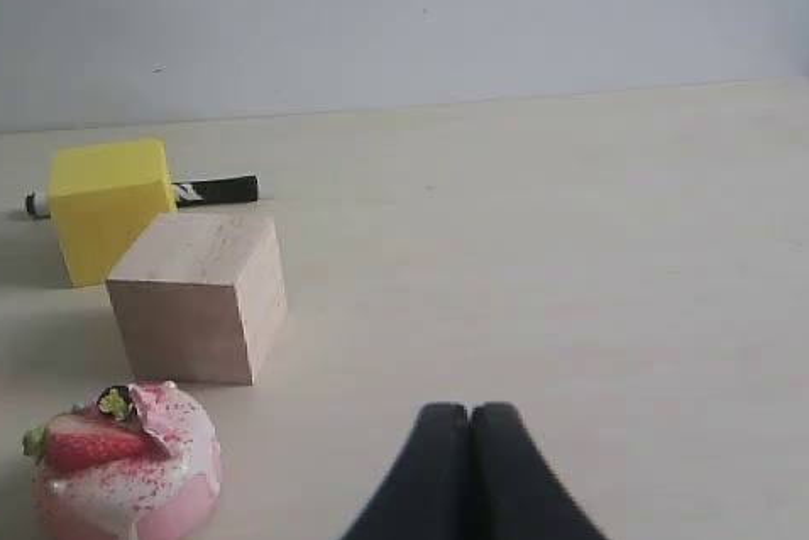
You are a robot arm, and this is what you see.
Determine the left-right offset of the pink cake toy @ (x=124, y=469) from the fingertips. Answer in centimeters. A rough figure will do. Digits only. Use signs: + is right.
-12
How far is the pink cake toy @ (x=124, y=469) from the tool's pointing line, up or down, in the wrist camera image in centimeters? A rough figure will do. Digits only. Positive means down.
11
